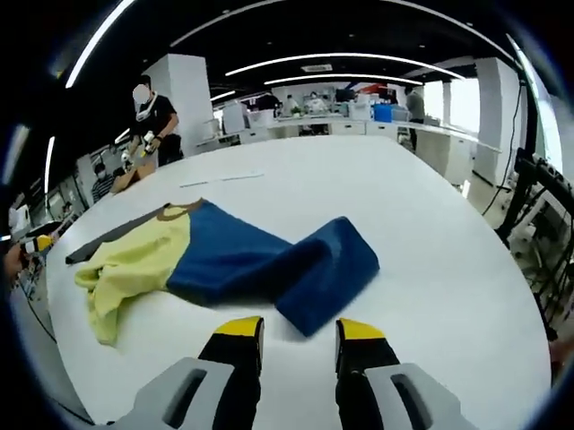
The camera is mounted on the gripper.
I need the actual distance from the point at [156, 233] to the point at [339, 257], not the on-screen one. Round it.
roughly 32 centimeters

If you measured from the camera, would the point at [156, 233] or the point at [339, 257] be closer?
the point at [339, 257]

Who is nearer to the camera, the point at [200, 294] or the point at [213, 350]?
the point at [213, 350]

